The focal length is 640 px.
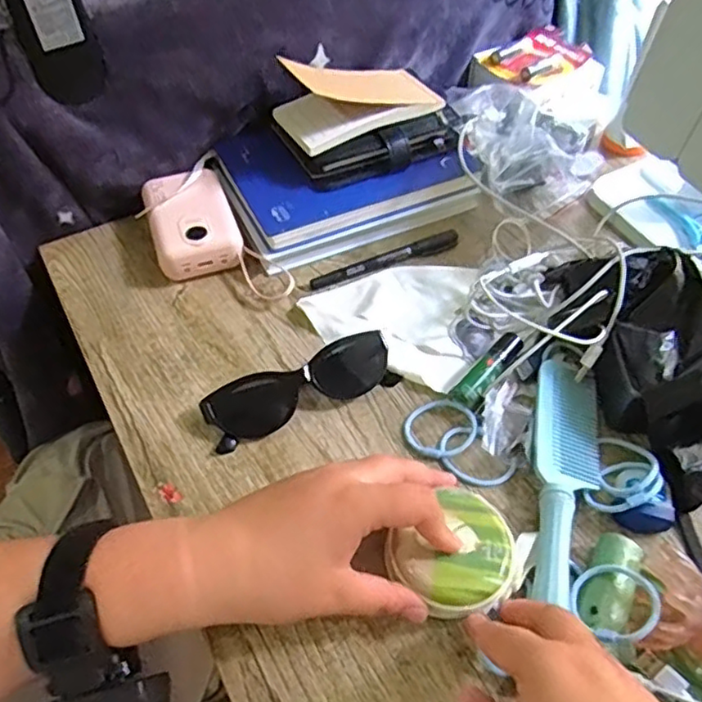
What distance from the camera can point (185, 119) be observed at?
0.552 metres

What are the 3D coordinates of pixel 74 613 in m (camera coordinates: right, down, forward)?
(-0.131, 0.125, 0.302)

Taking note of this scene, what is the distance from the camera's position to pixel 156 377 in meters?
0.477

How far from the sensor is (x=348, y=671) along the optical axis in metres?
0.351

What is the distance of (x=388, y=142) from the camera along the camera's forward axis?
0.554 meters

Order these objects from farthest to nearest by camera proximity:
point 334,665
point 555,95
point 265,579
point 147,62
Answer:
1. point 555,95
2. point 147,62
3. point 334,665
4. point 265,579

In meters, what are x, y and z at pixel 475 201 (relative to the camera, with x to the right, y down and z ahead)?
(0.116, -0.138, 0.594)

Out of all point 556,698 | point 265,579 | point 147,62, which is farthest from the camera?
point 147,62

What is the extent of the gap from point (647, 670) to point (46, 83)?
0.556 m

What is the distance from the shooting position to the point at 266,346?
1.629 feet

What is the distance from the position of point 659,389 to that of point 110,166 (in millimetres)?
459

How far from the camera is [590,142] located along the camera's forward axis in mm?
655

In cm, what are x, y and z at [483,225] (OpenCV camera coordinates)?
(12.2, -11.6, 59.4)

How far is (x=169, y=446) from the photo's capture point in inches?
17.41

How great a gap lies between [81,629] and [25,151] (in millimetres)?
368

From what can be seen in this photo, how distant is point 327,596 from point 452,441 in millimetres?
156

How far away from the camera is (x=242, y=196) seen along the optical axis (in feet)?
1.828

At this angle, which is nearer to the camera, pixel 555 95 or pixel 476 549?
pixel 476 549

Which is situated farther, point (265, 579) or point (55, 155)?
point (55, 155)

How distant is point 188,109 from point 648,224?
1.352 ft

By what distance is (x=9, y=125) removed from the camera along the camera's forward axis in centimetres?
48.0

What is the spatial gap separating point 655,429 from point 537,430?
0.076 meters

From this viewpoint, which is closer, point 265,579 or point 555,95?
point 265,579
